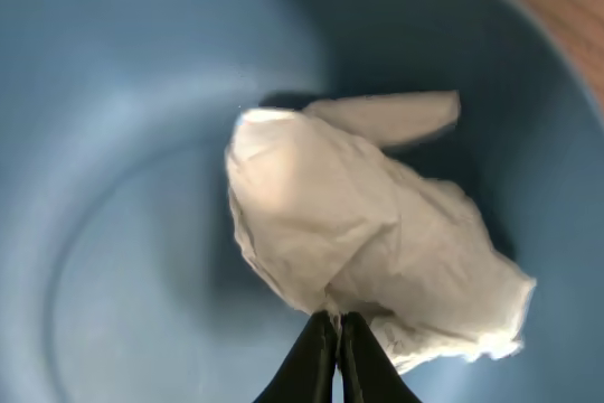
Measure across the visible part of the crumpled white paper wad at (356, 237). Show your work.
Physical size ~ 6.4 cm
Endpoints: (240, 251), (483, 222)
Size in the image = sqrt((483 - 240)**2 + (251 - 222)**2) = 245 px
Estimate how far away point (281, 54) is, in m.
0.095
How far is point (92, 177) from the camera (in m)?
0.103
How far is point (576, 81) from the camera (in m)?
0.083
